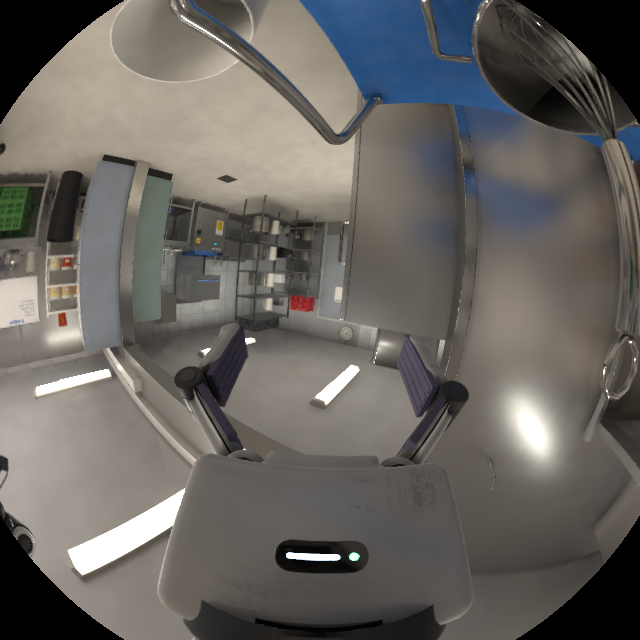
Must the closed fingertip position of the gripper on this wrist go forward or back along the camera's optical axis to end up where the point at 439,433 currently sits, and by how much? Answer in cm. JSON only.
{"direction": "back", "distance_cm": 5.9}

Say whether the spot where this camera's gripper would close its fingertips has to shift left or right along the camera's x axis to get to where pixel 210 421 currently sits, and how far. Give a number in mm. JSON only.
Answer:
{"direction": "left", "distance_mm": 43}

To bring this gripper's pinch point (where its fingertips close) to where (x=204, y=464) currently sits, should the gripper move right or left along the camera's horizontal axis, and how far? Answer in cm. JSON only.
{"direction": "left", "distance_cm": 3.2}

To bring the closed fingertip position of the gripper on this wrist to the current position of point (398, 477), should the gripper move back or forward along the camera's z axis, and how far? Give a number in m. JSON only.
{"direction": "back", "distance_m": 0.091}

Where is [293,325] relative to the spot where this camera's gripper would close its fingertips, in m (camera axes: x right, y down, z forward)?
(-0.603, 0.109, 4.966)

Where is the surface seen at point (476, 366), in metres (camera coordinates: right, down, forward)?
(0.392, 0.117, 0.465)

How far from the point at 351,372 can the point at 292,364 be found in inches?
35.09

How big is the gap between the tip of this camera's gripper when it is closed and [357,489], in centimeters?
9.6

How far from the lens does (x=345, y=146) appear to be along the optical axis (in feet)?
5.104

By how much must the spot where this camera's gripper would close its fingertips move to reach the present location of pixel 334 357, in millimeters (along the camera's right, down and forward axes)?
(242, 618, 3641)

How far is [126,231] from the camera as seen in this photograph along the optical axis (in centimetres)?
157.1

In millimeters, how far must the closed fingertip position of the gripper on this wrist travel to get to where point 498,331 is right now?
524

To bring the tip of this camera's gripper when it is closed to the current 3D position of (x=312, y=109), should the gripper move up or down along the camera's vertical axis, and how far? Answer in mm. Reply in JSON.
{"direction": "up", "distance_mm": 340}

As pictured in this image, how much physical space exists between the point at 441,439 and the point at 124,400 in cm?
262.5

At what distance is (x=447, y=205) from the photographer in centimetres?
66.0

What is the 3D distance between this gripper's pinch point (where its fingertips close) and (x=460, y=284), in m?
0.498

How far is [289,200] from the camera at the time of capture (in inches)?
126.07

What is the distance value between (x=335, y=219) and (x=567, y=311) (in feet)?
14.185

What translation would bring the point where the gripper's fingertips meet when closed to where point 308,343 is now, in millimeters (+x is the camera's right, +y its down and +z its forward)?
(-230, 448, 4307)

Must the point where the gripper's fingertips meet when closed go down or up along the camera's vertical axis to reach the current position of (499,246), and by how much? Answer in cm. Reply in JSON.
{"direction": "up", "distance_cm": 19.3}
